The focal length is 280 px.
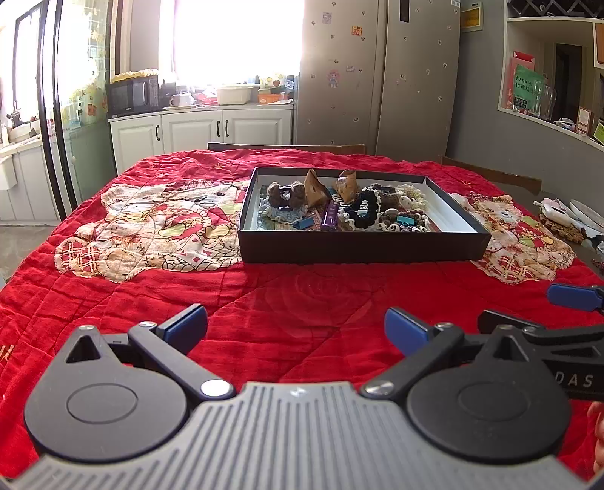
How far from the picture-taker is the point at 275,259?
305 mm

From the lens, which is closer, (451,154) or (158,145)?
(451,154)

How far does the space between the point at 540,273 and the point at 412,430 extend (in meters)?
0.42

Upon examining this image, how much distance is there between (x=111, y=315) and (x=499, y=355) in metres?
0.29

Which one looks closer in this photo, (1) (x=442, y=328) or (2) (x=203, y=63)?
(1) (x=442, y=328)

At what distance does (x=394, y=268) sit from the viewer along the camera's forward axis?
31.0cm

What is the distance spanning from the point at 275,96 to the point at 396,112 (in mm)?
853

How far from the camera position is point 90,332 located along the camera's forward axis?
74mm

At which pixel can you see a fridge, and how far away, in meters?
(378, 75), 1.265 meters

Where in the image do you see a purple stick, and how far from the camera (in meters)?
[330,216], 0.371 meters

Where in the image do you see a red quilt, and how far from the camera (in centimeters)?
(302, 294), 26.8 centimeters

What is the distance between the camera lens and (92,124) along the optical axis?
1566 mm

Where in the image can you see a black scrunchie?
(364, 211)

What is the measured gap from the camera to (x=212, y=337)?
21.6cm

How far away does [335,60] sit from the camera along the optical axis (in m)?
1.22

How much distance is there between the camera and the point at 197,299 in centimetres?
25.2

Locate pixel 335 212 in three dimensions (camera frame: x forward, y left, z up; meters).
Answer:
(0.386, -0.050, 0.038)

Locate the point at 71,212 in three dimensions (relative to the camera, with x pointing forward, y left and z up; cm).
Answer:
(141.5, 152.5, 18.5)

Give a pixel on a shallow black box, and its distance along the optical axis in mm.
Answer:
(362, 249), 305 mm

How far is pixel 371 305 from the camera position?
0.26m

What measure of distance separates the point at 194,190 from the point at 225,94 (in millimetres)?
1548

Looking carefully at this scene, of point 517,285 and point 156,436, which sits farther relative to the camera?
point 517,285
